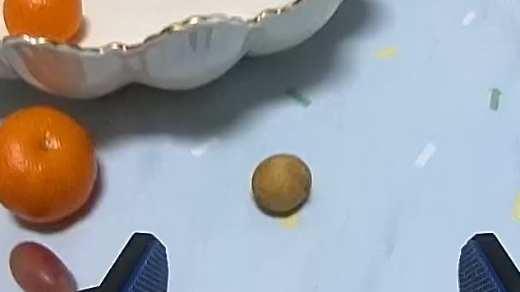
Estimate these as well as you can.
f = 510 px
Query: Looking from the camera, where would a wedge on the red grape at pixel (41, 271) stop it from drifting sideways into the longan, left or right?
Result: Right.
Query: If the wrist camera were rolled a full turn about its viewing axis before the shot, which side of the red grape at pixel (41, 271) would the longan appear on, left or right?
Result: Right.
